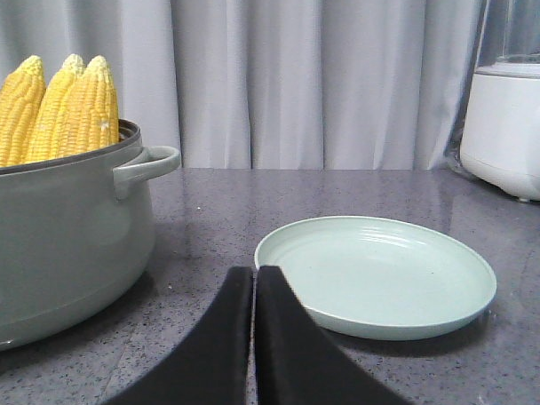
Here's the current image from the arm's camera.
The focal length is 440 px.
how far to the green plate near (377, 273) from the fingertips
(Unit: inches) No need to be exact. 12 inches
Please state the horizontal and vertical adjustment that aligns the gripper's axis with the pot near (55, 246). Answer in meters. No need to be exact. 0.13 meters left; 0.07 meters down
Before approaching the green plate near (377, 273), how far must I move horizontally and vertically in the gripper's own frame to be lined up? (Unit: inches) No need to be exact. 4 inches right; 6 inches down
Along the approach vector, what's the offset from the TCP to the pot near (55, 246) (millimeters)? 155 millimeters
